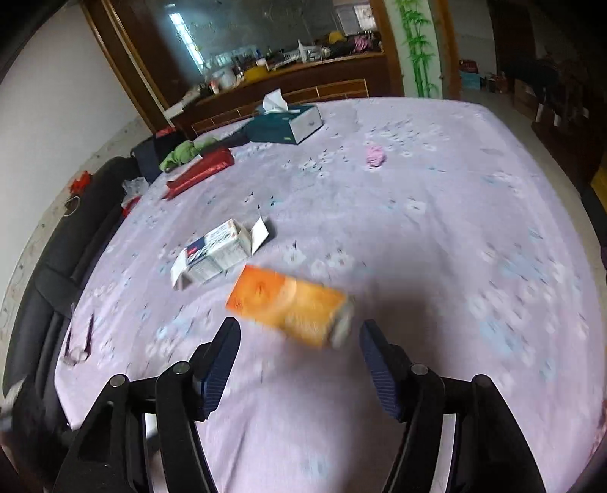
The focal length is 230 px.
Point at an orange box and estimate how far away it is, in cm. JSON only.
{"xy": [315, 314], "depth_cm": 17.0}
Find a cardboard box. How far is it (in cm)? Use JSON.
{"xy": [226, 245], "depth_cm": 23.6}
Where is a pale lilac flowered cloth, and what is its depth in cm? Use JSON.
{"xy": [454, 244], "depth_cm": 18.7}
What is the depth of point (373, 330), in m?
0.105
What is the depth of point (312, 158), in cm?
34.7
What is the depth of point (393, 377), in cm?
7.1
